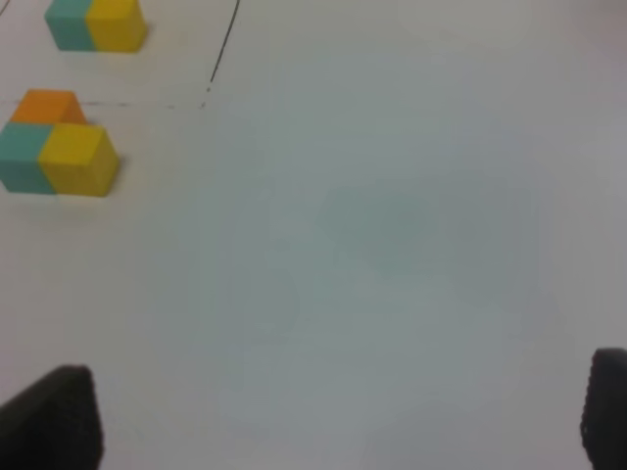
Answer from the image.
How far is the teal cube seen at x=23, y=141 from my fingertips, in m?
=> Approximately 0.405 m.
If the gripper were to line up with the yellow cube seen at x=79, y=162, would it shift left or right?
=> Left.
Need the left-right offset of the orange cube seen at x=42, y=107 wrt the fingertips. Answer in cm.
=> 21.5 cm to the left.
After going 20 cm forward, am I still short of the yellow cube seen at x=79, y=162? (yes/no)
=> Yes.
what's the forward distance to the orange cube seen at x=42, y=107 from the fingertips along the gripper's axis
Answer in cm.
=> Approximately 37.5 cm.
